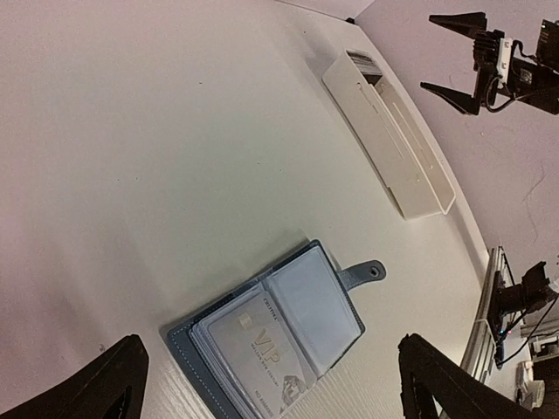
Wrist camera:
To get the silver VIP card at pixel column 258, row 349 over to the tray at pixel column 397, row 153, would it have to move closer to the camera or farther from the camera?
Farther
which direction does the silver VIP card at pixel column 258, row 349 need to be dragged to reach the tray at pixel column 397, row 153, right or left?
Right
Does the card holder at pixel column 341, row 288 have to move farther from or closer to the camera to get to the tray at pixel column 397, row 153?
Farther
